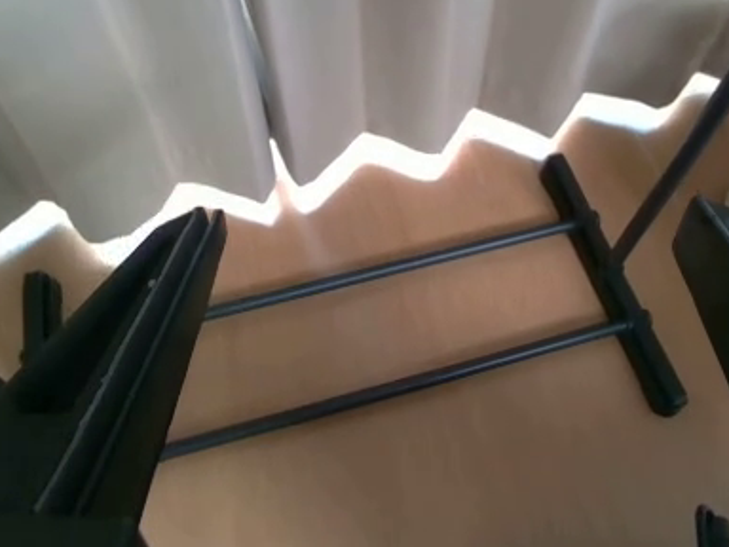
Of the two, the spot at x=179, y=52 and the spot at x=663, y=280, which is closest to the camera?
the spot at x=179, y=52
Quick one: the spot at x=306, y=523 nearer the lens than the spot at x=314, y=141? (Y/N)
Y
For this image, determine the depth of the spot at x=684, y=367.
0.791 m
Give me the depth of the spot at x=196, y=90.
0.721 m
